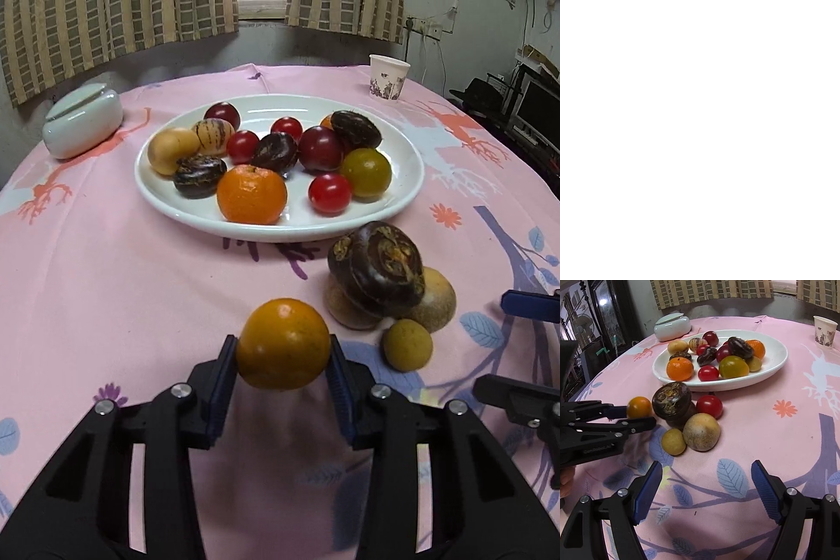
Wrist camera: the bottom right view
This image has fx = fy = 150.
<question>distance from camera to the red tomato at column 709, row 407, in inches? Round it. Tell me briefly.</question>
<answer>Estimated at 7 inches.</answer>
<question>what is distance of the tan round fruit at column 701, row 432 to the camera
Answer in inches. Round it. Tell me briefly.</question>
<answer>About 6 inches from the camera.</answer>
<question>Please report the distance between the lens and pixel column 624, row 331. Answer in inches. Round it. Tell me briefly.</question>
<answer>It's about 44 inches away.</answer>
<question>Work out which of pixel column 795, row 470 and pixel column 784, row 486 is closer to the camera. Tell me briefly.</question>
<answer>Pixel column 784, row 486 is nearer.</answer>
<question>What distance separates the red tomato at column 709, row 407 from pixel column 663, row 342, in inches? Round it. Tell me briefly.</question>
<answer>Roughly 17 inches in a straight line.</answer>
